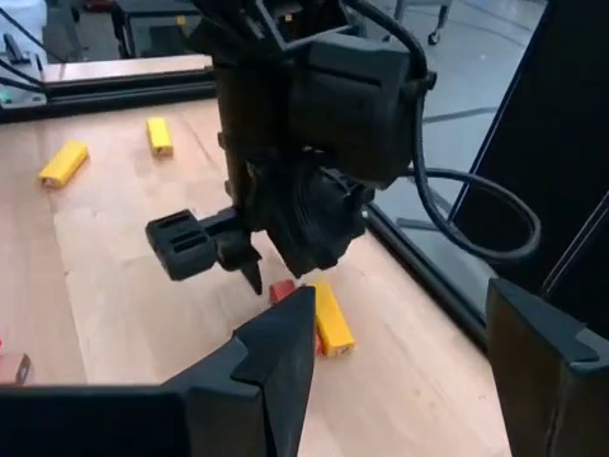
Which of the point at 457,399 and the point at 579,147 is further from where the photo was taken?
the point at 579,147

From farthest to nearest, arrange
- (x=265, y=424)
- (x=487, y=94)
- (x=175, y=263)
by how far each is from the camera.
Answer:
(x=487, y=94) → (x=175, y=263) → (x=265, y=424)

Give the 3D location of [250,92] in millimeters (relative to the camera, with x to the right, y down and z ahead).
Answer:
(-31, -80, 244)

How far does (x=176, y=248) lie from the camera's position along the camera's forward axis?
0.917 feet

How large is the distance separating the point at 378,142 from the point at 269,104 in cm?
7.6

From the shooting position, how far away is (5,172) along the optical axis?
488 mm

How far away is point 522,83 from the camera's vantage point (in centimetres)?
132.7

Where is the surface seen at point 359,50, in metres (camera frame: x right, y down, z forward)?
(0.028, -0.091, 0.209)

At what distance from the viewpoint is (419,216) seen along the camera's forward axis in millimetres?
1796

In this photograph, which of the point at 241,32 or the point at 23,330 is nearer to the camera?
the point at 241,32

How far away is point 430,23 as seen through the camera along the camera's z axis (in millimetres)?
3994

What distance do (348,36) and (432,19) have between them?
14.866 ft

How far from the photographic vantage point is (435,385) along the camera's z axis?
332mm

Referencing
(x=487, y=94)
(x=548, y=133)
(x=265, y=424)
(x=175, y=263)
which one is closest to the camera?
(x=265, y=424)

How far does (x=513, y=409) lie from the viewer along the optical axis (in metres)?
0.08

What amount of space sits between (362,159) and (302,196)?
58mm

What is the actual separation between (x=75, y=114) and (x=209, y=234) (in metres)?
0.42

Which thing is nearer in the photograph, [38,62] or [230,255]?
[230,255]

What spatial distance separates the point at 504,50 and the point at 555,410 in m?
4.53

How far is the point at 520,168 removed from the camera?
1390mm

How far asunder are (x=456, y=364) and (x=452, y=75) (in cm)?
328.1

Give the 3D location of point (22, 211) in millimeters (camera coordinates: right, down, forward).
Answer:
(-289, -17, 444)

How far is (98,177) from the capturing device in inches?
19.61
